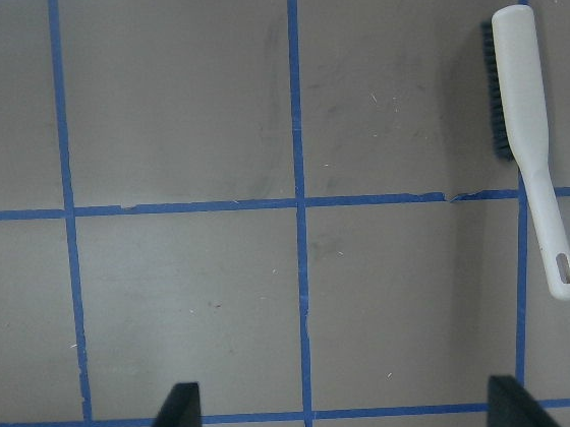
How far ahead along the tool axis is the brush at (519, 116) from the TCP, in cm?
30.1 centimeters.

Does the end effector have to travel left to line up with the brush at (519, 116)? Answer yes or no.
No.

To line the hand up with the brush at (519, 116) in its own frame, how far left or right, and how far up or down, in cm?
Right: 18.7 centimeters, up: 12.5 centimeters.

